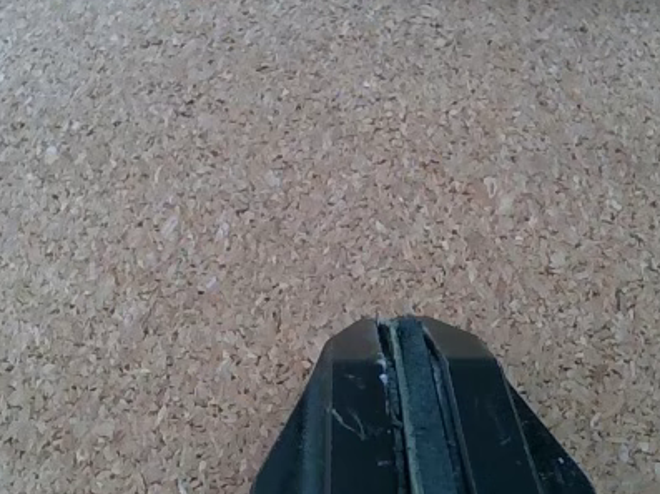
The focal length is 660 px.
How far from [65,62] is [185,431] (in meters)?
0.095

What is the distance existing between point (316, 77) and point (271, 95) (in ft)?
0.034

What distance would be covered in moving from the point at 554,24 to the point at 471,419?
10.4 centimetres

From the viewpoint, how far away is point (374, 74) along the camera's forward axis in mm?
140

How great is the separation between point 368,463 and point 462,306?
0.050 meters

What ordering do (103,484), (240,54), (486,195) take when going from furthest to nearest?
(240,54) → (486,195) → (103,484)

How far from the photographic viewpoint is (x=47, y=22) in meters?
0.160

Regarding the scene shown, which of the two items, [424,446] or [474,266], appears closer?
[424,446]

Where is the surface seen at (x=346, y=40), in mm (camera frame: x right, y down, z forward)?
(4, -45, 146)

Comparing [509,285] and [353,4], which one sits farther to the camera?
[353,4]

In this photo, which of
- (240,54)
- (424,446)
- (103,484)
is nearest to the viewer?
(424,446)

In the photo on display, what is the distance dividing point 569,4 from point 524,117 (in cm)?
3.5

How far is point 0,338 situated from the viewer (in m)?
0.113

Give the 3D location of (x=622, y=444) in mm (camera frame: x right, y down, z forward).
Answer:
(43, 29, 93)

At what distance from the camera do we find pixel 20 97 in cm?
14.7

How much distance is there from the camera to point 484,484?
0.201 feet

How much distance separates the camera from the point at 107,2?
16.2 centimetres

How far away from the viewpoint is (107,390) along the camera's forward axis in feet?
0.348

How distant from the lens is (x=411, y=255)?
4.52 inches

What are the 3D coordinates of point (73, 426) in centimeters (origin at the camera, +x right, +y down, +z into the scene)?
(-4.1, 2.9, 10.3)

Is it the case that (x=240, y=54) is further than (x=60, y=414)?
Yes

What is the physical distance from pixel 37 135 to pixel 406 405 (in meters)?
0.105

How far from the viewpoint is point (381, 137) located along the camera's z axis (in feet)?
0.427
